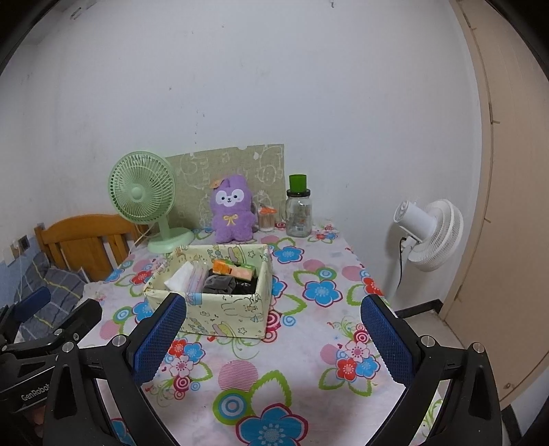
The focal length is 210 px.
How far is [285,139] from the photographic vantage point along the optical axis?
2.169ft

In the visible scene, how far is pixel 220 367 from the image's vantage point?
26.4 cm

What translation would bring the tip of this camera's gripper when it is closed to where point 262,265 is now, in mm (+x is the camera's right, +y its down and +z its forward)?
(-18, 12, 214)

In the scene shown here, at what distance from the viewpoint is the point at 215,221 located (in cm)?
63.9

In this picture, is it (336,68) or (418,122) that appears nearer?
(336,68)

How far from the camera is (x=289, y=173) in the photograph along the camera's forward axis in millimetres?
711

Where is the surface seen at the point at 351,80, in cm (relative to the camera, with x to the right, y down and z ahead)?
(27.9, -55.4, 56.7)

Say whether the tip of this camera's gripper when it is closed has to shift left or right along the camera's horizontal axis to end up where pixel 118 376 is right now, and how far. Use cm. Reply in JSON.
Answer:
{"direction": "left", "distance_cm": 5.2}

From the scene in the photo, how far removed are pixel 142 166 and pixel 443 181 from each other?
3.878 feet

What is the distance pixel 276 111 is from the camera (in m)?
0.619

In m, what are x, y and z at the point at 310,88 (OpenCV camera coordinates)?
(0.127, -0.498, 0.585)

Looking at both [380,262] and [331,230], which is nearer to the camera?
[331,230]

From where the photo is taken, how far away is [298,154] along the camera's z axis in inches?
26.95

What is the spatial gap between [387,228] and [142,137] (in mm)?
1048

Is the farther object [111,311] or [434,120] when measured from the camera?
[434,120]

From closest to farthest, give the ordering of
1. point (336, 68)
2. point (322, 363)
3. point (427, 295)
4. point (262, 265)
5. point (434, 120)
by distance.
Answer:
point (322, 363), point (262, 265), point (336, 68), point (434, 120), point (427, 295)

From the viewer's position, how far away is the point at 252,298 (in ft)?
0.892

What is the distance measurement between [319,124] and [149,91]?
63.5 cm

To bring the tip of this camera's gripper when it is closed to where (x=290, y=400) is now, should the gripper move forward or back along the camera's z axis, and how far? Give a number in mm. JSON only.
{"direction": "forward", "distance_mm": 82}

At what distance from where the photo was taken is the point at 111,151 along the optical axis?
24.16 inches

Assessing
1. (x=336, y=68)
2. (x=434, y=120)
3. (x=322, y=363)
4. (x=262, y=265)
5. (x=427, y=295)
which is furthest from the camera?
(x=427, y=295)

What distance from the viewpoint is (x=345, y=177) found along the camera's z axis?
2.369 feet

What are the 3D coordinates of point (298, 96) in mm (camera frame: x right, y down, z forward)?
(85, -467, 597)

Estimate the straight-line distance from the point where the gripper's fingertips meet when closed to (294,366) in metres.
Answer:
0.205

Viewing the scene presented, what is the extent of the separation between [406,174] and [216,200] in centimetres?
74.3

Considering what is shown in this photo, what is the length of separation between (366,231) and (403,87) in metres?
0.638

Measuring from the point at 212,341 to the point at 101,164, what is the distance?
83.3 cm
